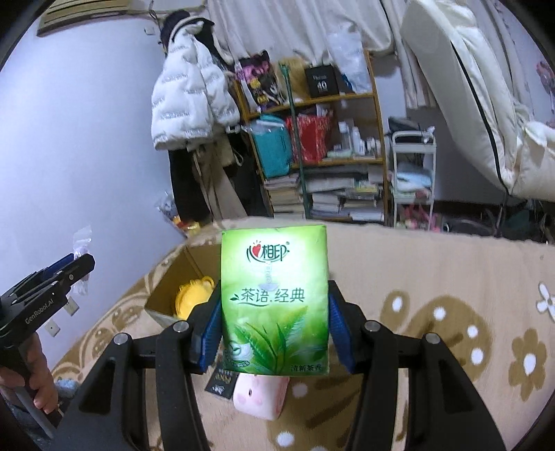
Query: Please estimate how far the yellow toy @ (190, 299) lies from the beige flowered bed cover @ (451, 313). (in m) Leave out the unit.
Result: 0.415
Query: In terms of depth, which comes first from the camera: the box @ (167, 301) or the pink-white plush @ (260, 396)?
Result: pink-white plush
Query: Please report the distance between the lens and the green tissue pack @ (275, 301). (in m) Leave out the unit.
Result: 0.093
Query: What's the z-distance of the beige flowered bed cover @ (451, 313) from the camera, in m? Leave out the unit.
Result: 0.231
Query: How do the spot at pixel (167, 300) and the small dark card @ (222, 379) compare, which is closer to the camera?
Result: small dark card @ (222, 379)
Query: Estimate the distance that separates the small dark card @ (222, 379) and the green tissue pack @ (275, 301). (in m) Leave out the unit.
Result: 0.227
